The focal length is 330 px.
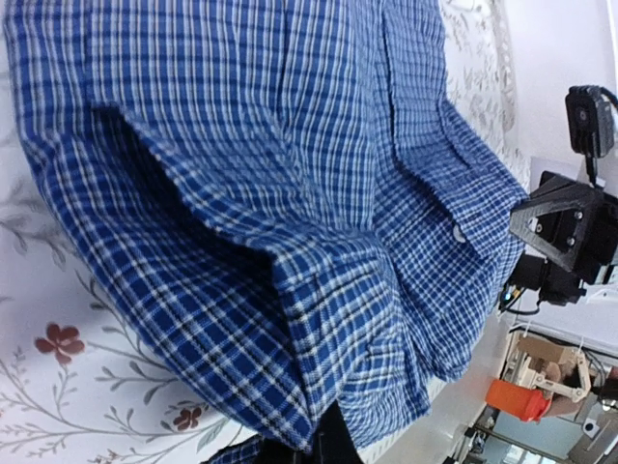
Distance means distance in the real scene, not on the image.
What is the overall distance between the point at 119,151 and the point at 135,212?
0.084 feet

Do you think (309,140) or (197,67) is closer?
(197,67)

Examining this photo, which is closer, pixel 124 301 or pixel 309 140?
pixel 124 301

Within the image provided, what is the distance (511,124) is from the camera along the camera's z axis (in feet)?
1.281

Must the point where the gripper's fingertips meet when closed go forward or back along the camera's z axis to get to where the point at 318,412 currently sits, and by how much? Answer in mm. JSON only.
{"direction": "back", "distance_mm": 22}

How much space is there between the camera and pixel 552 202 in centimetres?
18.8

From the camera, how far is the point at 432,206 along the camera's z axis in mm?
209

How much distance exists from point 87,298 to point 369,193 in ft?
0.477

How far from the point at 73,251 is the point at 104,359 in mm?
47

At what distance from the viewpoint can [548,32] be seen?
0.943 ft

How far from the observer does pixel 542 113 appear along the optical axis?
13.55 inches

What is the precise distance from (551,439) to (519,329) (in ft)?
13.915

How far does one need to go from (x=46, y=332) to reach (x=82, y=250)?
1.78 inches

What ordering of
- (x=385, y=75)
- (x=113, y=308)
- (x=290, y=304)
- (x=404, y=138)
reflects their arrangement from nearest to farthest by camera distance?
(x=290, y=304)
(x=113, y=308)
(x=385, y=75)
(x=404, y=138)

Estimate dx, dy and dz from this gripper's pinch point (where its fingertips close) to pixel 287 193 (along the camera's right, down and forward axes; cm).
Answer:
(-0.8, -6.6, 4.7)

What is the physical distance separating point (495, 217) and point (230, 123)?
0.184 m

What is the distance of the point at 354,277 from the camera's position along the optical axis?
9.6 cm

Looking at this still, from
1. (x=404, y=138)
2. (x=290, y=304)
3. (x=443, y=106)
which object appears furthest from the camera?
(x=443, y=106)

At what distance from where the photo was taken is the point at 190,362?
7.6cm

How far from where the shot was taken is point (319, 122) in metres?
0.154

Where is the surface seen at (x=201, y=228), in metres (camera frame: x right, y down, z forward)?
(-0.035, 0.000, 0.107)

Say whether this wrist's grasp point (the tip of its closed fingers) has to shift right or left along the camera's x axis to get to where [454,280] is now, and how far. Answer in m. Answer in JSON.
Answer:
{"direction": "right", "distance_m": 0.098}

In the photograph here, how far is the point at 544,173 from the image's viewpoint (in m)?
0.235

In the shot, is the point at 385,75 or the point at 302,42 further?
the point at 385,75

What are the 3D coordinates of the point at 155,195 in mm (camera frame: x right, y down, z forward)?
(-53, -11, 108)

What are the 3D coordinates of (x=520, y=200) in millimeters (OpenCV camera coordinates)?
(157, -20, 206)

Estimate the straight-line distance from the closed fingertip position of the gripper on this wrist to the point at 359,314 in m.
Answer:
0.030
